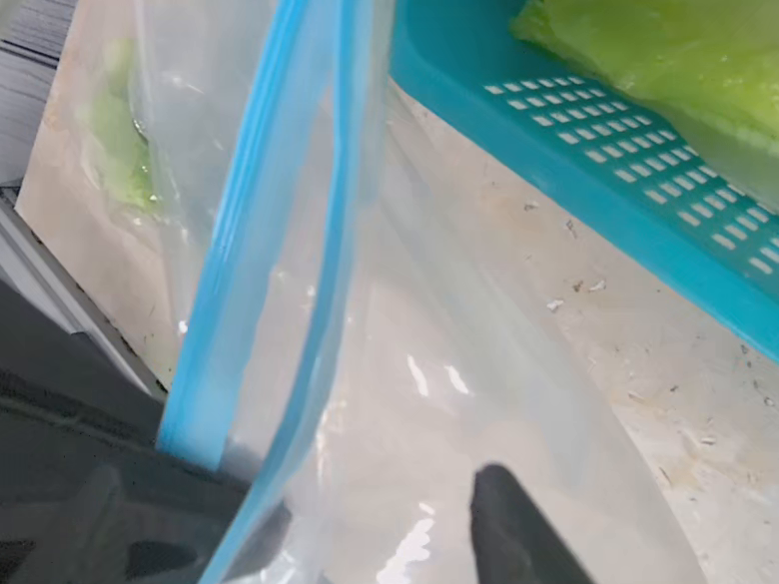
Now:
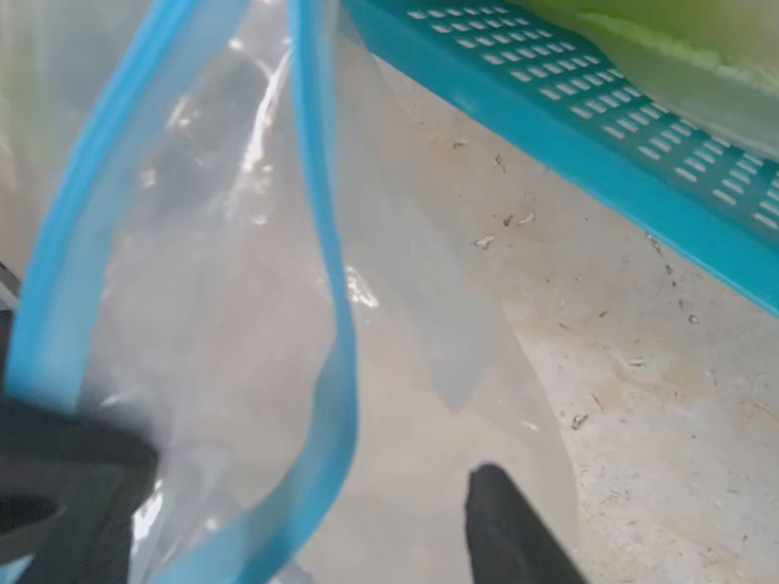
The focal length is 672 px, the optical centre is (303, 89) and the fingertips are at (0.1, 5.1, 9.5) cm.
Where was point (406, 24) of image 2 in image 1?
[481, 98]
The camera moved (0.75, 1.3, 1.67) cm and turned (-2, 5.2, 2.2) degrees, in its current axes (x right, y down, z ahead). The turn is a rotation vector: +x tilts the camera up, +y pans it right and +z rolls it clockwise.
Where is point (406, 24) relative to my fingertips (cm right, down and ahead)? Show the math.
In image 1: (481, 98)
Lens distortion: small, but non-square pixels can throw off triangulation
Depth: about 21.6 cm
Right of the camera: about 3.3 cm
Down from the camera: about -1.9 cm
From the fingertips = (right, down, depth) - fingertips = (3.3, -1.9, 21.6) - (0.1, 5.1, 9.5) = (3.2, -7.0, 12.1) cm
Between the fingers? no
